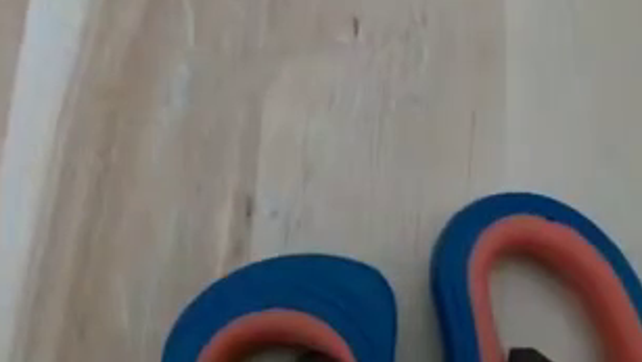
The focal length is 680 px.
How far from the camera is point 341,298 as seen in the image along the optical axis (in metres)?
0.093

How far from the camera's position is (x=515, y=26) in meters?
0.103

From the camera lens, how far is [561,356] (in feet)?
0.305

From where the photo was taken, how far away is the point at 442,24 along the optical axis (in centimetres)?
10.3

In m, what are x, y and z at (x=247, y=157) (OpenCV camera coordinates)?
(-0.010, -0.003, 0.098)

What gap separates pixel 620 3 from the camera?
10.4 cm

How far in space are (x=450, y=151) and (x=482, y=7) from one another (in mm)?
24

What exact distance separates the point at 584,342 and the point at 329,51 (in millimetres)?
57

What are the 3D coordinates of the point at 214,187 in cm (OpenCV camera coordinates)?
(-1.5, 0.1, 9.7)

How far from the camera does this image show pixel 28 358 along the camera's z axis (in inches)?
3.56

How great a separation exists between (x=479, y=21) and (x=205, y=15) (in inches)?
1.62

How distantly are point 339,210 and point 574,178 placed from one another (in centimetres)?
3.5

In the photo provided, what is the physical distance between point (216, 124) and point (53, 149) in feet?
0.076

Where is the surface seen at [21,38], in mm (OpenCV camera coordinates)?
(-43, -20, 102)

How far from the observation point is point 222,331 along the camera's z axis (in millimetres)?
92

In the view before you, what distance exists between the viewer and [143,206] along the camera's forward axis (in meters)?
0.096

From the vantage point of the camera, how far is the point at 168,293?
3.67 inches

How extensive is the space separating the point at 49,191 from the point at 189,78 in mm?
26
